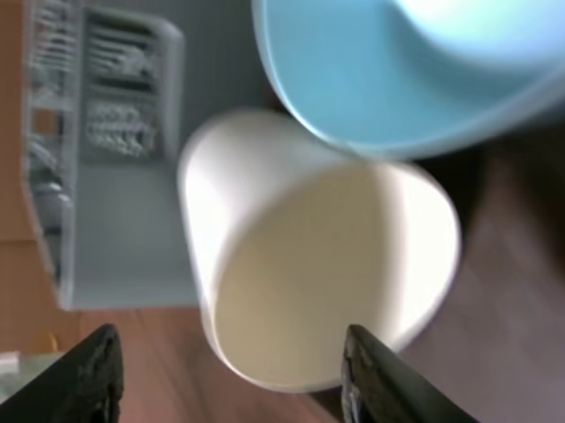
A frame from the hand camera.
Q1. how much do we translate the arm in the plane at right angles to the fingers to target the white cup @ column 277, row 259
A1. right: 1.3 cm / up: 1.1 cm

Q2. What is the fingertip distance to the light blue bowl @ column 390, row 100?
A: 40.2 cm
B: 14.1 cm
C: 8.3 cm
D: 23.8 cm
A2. C

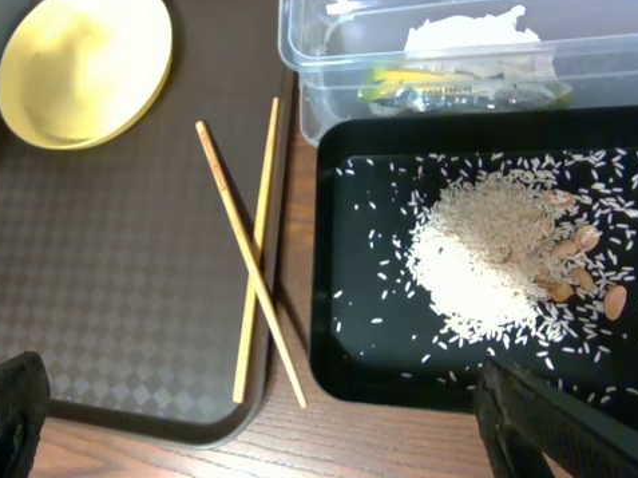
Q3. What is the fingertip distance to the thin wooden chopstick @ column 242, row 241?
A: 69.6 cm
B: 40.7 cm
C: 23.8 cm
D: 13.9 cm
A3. C

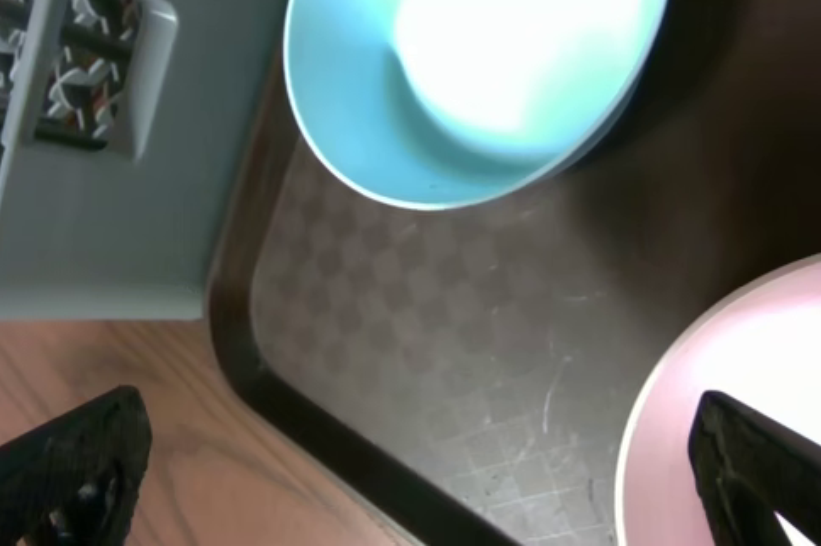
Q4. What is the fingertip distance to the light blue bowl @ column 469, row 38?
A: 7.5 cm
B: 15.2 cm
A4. B

